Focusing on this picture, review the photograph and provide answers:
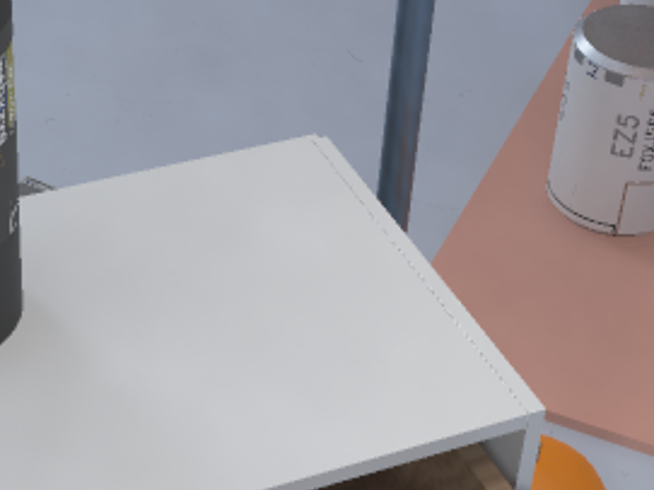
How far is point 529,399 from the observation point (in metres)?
0.572

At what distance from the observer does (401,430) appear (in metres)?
0.557

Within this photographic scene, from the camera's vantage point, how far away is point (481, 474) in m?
0.582

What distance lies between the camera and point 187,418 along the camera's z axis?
55.4cm

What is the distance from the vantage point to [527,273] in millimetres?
963

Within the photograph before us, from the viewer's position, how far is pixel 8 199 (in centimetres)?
54.6

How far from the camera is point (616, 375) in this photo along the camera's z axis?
90.5 cm

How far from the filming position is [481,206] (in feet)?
3.309
